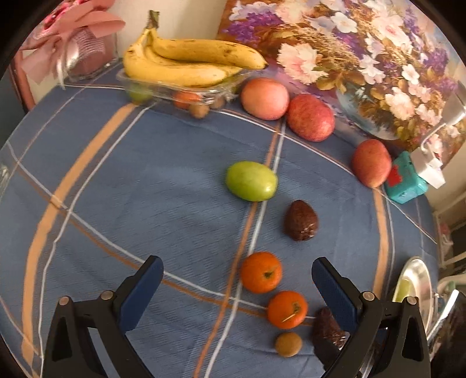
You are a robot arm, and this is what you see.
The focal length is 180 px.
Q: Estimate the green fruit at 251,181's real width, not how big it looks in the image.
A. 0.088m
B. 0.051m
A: B
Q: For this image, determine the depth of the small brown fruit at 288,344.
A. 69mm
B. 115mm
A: B
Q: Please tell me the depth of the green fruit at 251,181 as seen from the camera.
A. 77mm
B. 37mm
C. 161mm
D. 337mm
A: C
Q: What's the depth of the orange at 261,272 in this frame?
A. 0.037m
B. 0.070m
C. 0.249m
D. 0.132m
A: D
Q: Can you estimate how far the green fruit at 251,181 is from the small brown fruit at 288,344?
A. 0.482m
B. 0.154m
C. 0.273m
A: B
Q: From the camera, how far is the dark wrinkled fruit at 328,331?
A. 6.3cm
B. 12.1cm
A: B
